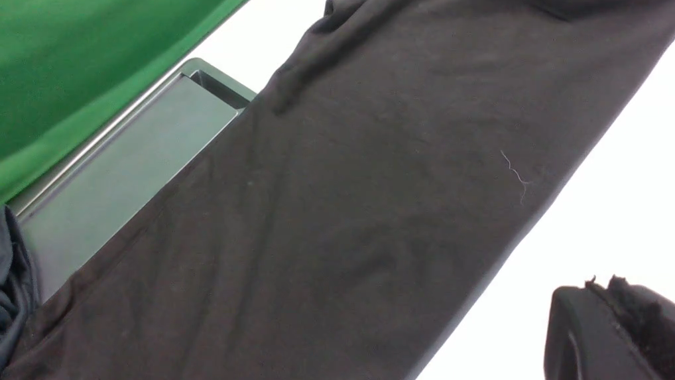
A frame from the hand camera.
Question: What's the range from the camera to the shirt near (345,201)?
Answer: Roughly 430 millimetres

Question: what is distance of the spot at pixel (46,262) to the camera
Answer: Roughly 482 millimetres

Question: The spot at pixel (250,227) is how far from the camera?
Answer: Roughly 440 millimetres

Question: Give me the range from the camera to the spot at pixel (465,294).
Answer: Roughly 373 millimetres

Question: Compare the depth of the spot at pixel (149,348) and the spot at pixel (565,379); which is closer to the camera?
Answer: The spot at pixel (565,379)

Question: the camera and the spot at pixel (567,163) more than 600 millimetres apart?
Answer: No

